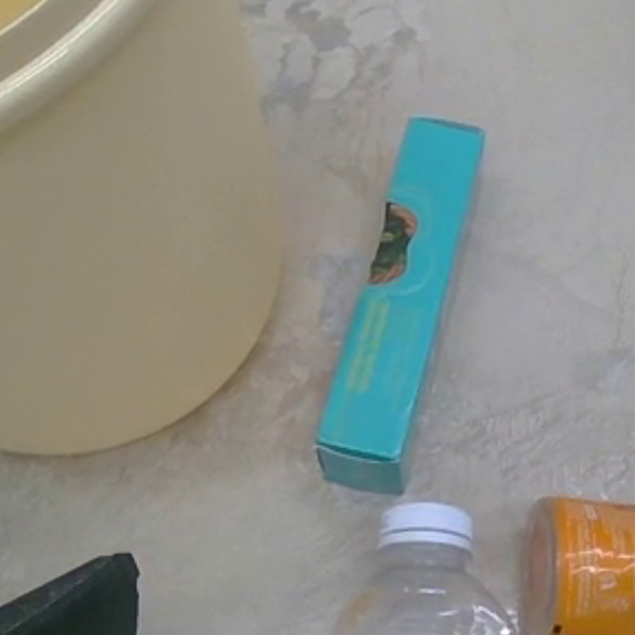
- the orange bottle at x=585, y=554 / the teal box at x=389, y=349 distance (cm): 13
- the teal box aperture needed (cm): 4
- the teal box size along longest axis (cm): 19
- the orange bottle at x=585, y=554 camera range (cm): 34
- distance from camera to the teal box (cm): 39
